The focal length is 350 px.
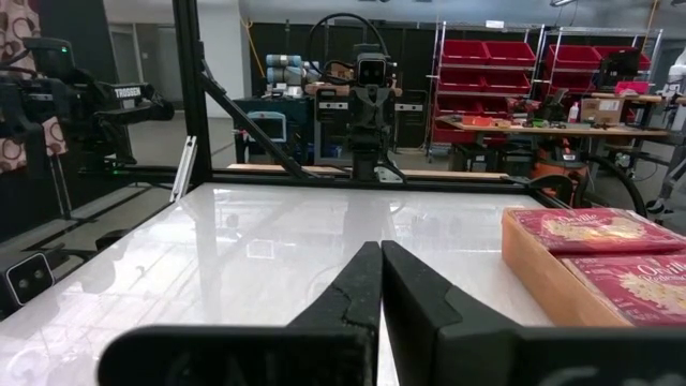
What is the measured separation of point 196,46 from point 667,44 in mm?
5200

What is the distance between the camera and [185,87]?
27.17 inches

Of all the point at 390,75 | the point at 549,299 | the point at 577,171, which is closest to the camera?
the point at 549,299

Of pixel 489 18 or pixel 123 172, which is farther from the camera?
pixel 489 18

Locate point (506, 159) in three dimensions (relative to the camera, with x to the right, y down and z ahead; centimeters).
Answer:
(137.2, -30.5, 294.2)

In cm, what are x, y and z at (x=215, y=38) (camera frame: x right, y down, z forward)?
(-173.5, -209.8, 459.9)

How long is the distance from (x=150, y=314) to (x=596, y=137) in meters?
3.830

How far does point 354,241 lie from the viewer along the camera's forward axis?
0.518 metres

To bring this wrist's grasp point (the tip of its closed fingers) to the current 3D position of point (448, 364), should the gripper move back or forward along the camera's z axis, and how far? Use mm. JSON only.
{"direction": "back", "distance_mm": 56}

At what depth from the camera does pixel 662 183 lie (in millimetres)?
2924

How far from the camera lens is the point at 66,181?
8.575 feet

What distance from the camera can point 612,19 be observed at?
4.129 meters

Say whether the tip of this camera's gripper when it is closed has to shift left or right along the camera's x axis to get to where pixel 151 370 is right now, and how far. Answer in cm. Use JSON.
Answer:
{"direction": "left", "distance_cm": 3.1}

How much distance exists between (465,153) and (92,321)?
2.979 meters

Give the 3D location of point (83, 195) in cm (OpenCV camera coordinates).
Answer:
(-211.0, 0.6, 275.3)

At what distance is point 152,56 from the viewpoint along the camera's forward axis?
402.4cm

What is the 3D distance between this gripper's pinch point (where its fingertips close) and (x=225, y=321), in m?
0.288

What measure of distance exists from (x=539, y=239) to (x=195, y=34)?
2.253ft

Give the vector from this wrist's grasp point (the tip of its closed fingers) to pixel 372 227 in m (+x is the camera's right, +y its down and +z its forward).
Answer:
(0.033, 0.035, 0.456)

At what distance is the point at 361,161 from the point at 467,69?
4.043 metres

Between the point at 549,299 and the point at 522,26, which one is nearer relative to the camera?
the point at 549,299

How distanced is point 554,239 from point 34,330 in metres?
0.541

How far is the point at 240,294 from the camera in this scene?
1.264 ft

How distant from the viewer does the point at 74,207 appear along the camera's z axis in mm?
2685

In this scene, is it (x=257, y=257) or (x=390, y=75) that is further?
(x=390, y=75)

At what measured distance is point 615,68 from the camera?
3629mm

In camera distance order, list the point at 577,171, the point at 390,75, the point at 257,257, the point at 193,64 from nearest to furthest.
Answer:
the point at 257,257 < the point at 390,75 < the point at 193,64 < the point at 577,171
